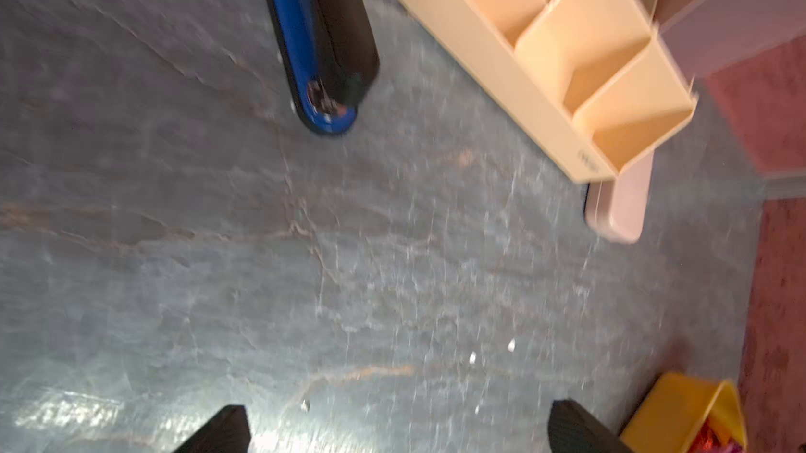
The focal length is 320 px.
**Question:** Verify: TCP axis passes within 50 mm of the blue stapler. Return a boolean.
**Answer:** False

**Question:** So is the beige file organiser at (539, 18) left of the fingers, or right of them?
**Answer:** Right, as far as I can tell.

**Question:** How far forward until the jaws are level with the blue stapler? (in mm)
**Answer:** Still 122 mm.

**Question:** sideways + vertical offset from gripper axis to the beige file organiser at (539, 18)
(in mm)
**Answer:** The gripper should go 99 mm to the right and 113 mm up.

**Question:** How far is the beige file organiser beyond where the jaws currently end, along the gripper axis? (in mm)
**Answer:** About 207 mm, forward only.

